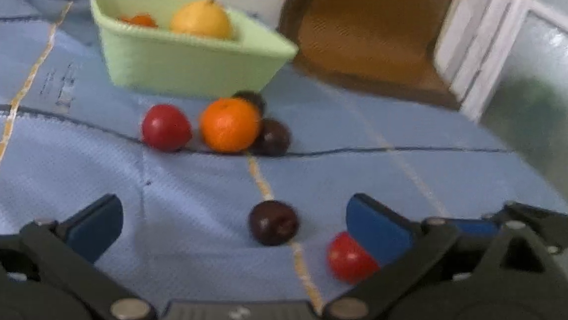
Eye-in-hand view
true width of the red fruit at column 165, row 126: 3 cm
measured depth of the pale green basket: 26 cm
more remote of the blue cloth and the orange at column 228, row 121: the blue cloth
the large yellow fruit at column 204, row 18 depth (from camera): 35 cm
